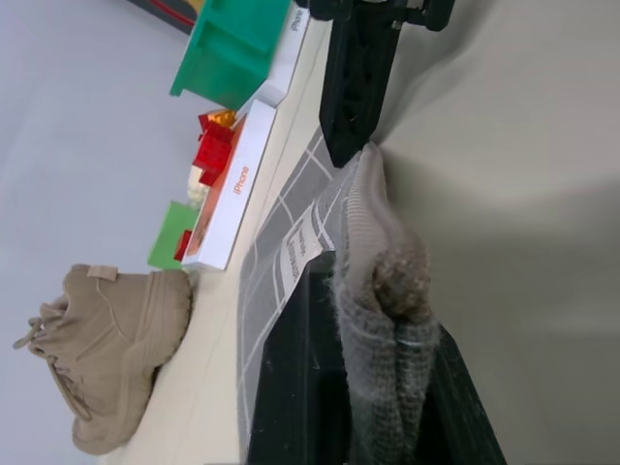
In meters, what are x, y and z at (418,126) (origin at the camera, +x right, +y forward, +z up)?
(0.047, 0.164, 0.047)

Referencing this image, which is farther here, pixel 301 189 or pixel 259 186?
pixel 259 186

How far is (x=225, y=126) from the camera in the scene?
436 millimetres

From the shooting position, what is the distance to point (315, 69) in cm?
33.7

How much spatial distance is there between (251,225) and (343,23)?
0.218 metres

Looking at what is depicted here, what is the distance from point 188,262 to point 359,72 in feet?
0.955

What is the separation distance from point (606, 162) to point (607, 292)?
0.105ft

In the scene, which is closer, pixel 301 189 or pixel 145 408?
pixel 301 189

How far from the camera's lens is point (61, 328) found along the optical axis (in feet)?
1.238

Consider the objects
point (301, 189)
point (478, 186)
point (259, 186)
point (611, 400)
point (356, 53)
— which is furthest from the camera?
point (259, 186)

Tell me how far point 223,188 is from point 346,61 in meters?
0.239

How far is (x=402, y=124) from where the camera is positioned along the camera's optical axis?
0.576ft

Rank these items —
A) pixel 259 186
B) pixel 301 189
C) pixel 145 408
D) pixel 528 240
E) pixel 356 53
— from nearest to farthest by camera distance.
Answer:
pixel 528 240, pixel 356 53, pixel 301 189, pixel 259 186, pixel 145 408

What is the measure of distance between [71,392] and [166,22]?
800 millimetres

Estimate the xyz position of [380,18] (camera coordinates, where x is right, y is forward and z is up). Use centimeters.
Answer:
(2.8, 14.9, 8.5)

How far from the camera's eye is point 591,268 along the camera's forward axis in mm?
85

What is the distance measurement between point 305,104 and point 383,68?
0.570 feet

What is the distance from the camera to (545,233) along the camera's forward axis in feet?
0.318

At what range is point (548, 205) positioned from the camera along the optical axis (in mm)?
99

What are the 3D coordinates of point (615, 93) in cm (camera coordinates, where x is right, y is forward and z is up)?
(7.7, 9.4, 3.5)

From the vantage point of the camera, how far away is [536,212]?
101mm

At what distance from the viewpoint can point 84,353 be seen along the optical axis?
0.390m

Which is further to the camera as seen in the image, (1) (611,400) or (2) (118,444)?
(2) (118,444)
